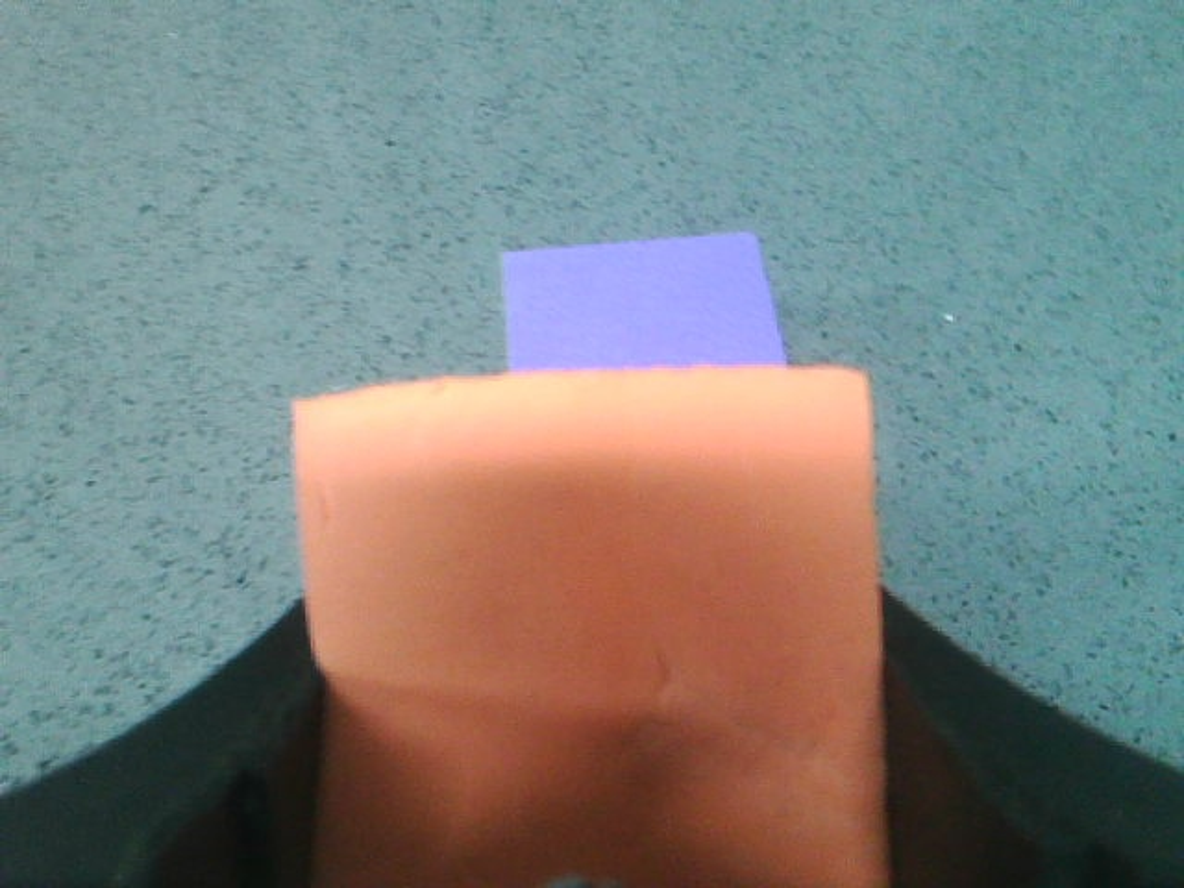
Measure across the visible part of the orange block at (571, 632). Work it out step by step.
Physical span ≈ 5.5 cm
Edges: (313, 640), (878, 624)
Apparent span = √((878 − 313)² + (640 − 624)²) = 565 px
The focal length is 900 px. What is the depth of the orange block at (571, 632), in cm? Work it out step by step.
Distance = focal length × physical span / apparent span = 900 × 5.5 / 565 = 8.8 cm
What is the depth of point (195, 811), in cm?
6.5
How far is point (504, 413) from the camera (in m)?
0.086
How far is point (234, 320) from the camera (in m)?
0.277
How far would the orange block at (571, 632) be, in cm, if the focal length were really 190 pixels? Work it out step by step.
Distance = focal length × physical span / apparent span = 190 × 5.5 / 565 = 1.8 cm
